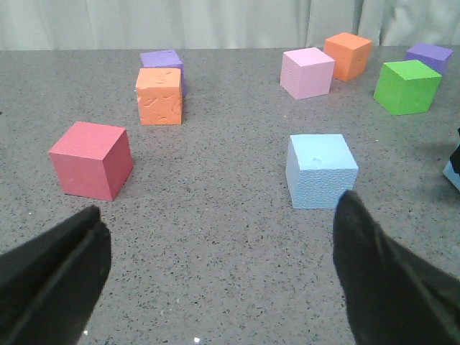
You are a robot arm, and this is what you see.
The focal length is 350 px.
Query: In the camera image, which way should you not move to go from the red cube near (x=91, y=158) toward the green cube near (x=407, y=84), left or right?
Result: Left.
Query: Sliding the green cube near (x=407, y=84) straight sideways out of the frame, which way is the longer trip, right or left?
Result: Left.
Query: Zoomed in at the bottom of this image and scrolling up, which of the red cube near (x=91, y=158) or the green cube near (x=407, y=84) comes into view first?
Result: The red cube.
